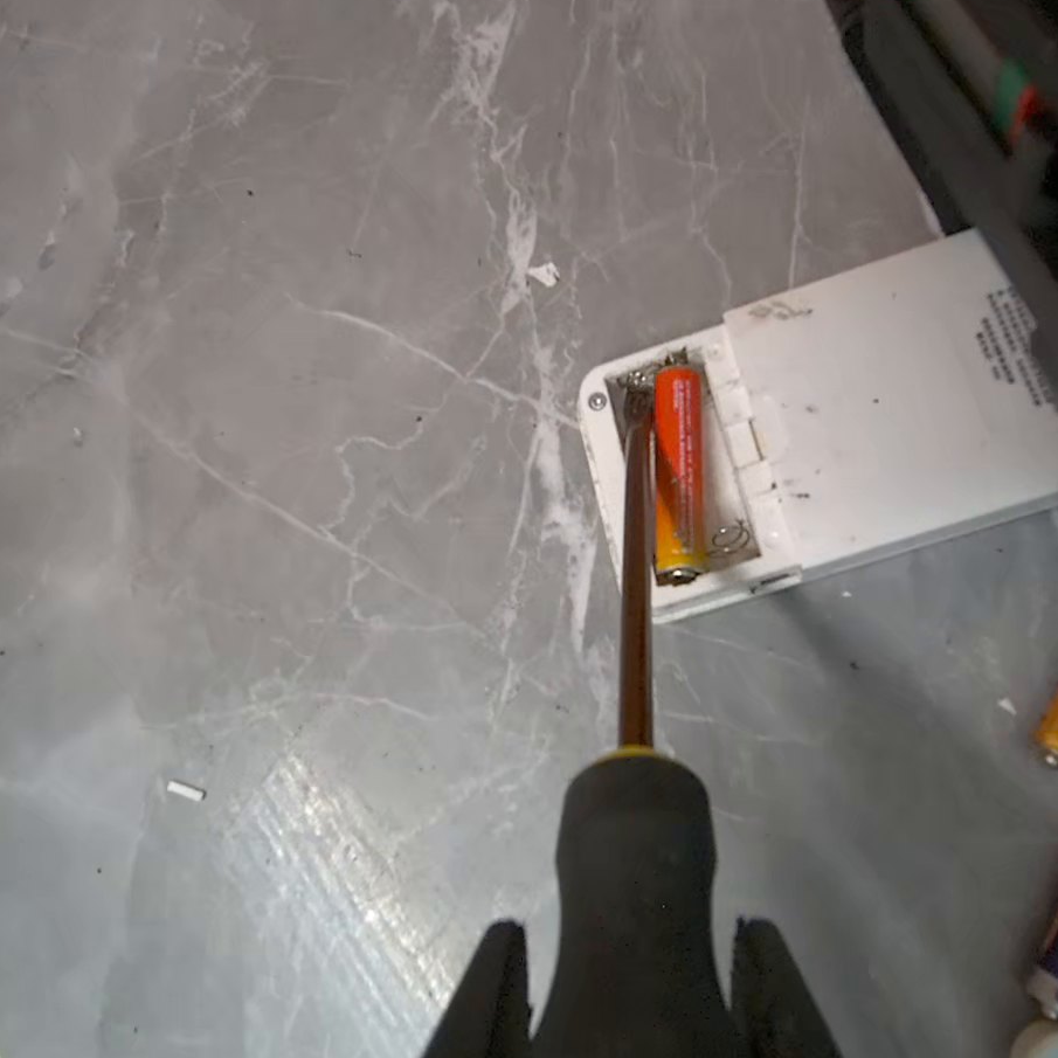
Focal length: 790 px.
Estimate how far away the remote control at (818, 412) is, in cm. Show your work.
Real span ≈ 5.4 cm
Edge pixels: (781, 292), (864, 563)
Apparent span = sqrt((864 - 781)^2 + (563 - 292)^2) = 283 px
Depth = focal length * real span / apparent span = 790 * 5.4 / 283 = 15.1 cm
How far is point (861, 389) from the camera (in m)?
0.159
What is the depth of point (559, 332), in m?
0.190
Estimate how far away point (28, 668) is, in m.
0.189
